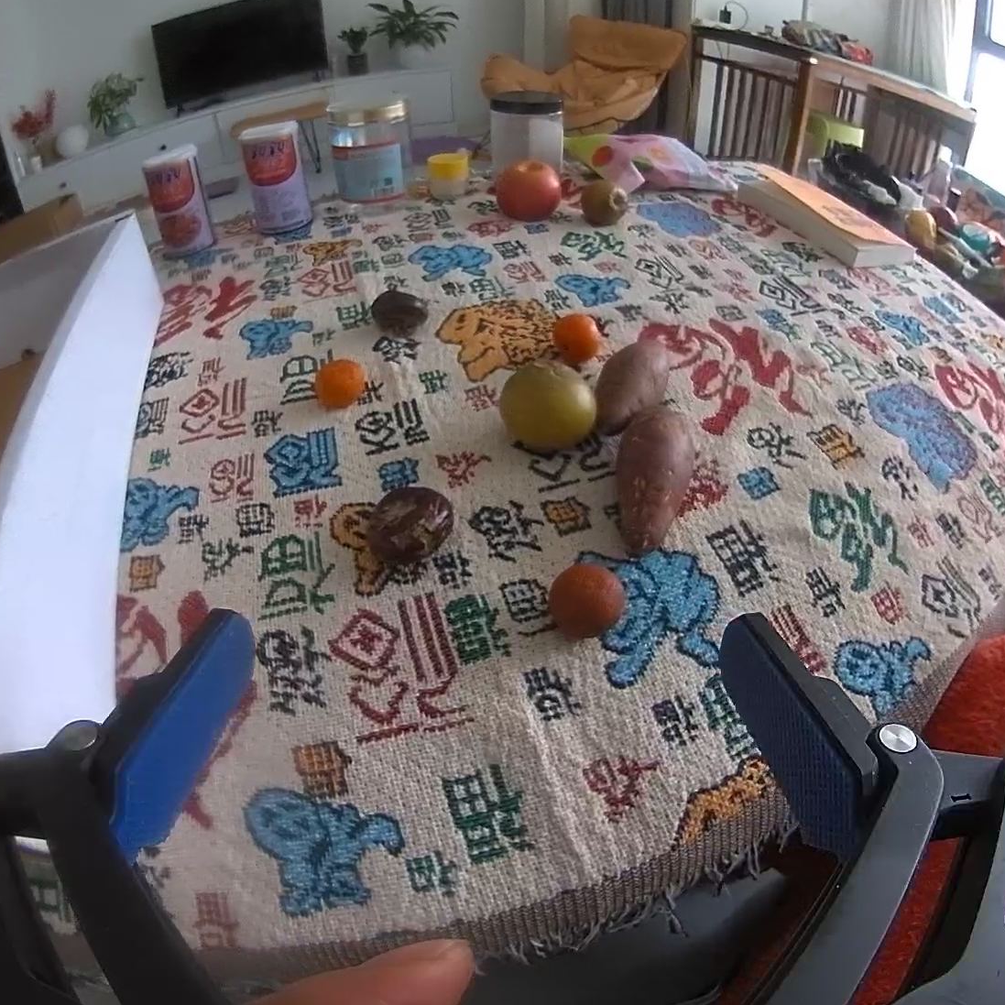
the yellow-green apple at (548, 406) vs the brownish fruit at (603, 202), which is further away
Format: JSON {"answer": "brownish fruit"}
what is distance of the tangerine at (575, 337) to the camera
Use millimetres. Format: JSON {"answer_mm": 363}
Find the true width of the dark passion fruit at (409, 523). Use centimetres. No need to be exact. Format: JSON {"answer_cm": 4}
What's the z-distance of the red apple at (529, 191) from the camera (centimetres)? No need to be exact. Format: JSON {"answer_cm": 53}
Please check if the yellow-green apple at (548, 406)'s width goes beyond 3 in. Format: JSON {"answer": false}
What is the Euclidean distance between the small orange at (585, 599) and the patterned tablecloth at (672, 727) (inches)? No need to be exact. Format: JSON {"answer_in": 3}
